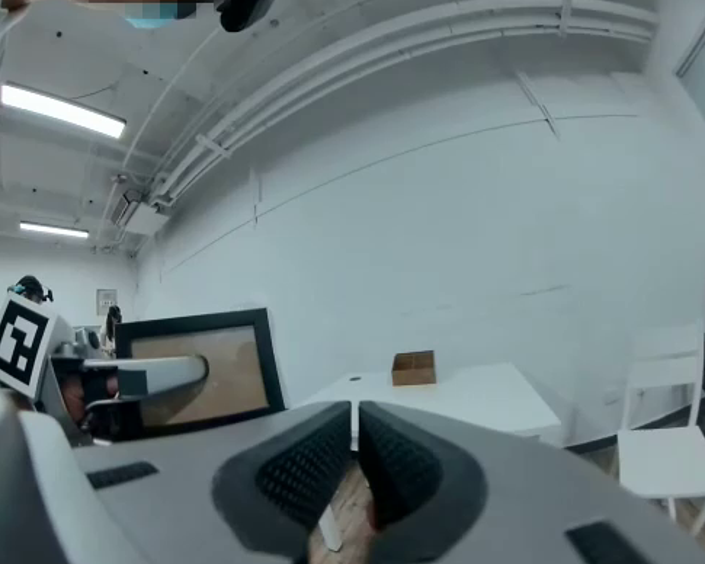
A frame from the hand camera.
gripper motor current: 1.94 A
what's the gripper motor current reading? The gripper motor current reads 1.94 A.
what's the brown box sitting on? A white table.
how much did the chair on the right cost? Can't tell from the photo.
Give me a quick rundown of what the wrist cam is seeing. The view looks past a dark-tipped gripper at a large pale wall with pipes running along the top. There's a white table with an open brown box on it, a white chair on the right, and a black-framed panel on the left. Further left, there's a black-and-white square marker and people in the background.
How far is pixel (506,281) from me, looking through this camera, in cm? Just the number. 110.9
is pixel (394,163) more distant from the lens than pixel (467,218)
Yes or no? yes
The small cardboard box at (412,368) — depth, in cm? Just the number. 97.3
